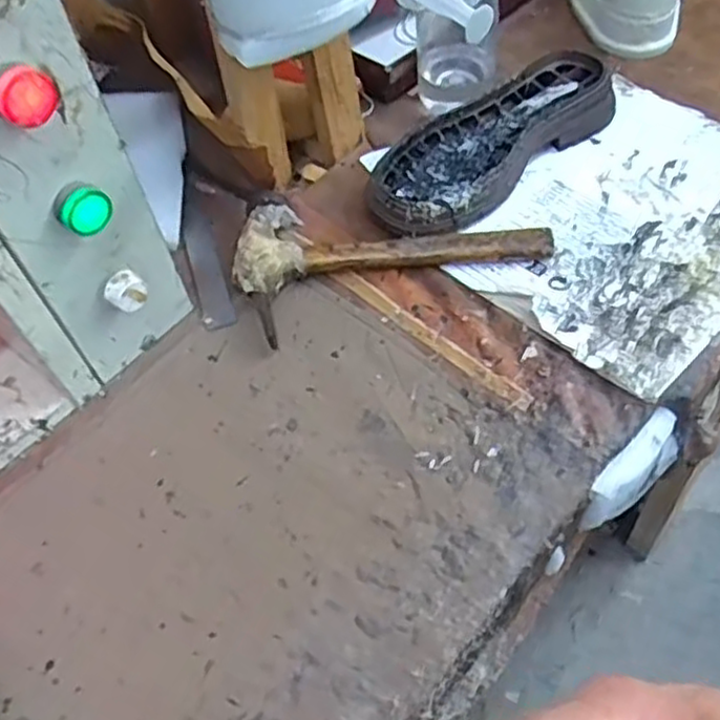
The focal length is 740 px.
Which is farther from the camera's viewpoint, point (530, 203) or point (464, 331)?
point (530, 203)

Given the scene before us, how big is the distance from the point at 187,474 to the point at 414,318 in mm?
192

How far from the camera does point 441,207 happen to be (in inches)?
21.96

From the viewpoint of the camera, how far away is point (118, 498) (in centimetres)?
48.9

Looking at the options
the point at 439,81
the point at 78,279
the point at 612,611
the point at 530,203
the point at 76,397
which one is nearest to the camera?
the point at 78,279

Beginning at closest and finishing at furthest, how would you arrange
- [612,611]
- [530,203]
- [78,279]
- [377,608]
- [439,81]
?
[377,608] → [78,279] → [530,203] → [439,81] → [612,611]

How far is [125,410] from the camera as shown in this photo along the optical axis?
20.72 inches

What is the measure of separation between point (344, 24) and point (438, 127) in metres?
0.140

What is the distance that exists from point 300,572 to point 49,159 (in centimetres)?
27.1

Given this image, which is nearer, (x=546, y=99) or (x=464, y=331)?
(x=464, y=331)

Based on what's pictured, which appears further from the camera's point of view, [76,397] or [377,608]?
[76,397]

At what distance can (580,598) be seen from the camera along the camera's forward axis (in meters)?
1.064

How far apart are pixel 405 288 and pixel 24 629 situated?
32.8 cm

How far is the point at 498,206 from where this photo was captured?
586mm

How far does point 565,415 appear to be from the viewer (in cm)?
48.8

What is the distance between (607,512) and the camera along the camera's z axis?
1.578 ft

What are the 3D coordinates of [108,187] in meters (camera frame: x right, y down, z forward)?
(-0.151, -0.105, 0.464)

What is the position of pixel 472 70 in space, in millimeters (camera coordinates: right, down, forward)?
(102, -262, 660)

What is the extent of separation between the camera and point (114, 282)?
1.607ft

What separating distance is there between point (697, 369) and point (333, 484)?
0.257 m

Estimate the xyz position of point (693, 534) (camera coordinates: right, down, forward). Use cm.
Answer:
(51.1, 26.8, 110.3)

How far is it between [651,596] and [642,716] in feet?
3.219

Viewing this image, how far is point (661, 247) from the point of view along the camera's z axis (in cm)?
55.1
